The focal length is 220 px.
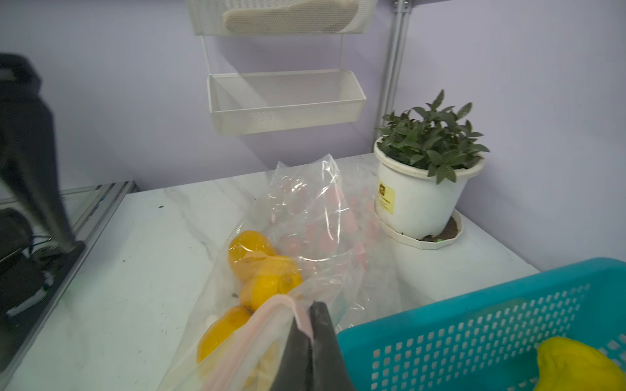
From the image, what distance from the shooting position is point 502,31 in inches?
15.13

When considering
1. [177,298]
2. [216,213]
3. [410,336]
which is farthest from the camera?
[216,213]

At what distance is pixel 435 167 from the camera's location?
29.8 cm

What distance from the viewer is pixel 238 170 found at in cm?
65.3

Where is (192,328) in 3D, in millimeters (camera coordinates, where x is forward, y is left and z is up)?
(285, 152, -166)

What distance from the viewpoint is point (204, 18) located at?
371mm

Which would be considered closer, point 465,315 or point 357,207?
point 465,315

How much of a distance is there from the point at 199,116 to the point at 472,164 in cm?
58.7

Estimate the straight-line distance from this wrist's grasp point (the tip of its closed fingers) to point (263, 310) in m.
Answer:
0.021

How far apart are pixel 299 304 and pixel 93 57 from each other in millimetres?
636

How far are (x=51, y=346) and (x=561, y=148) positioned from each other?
0.745 metres

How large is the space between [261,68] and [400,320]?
55.2 cm

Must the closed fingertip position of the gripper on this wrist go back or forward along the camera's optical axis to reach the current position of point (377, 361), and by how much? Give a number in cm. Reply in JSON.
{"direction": "forward", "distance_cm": 9.3}

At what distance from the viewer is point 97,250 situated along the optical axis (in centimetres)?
39.2

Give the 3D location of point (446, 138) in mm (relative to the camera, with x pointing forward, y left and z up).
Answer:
(319, -200, 71)

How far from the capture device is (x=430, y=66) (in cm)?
53.0

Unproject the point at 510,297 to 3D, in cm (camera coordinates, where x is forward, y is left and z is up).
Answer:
(20.5, -18.8, -9.3)

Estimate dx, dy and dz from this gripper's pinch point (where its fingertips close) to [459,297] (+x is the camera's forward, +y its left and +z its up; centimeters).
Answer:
(10.8, -13.9, -4.2)

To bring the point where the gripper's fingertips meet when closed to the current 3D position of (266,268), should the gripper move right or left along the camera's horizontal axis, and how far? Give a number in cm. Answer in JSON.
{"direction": "left", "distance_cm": 5.5}

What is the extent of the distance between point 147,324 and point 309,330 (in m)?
0.325

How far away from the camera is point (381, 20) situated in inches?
22.25

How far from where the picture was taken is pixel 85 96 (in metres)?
0.473

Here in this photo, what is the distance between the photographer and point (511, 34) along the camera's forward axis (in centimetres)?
37.2

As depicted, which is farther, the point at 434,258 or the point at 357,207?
the point at 357,207

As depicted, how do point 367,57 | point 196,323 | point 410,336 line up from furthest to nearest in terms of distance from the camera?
point 367,57
point 196,323
point 410,336

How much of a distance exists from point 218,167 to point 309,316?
24.24 inches

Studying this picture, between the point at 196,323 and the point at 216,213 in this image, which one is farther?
the point at 216,213
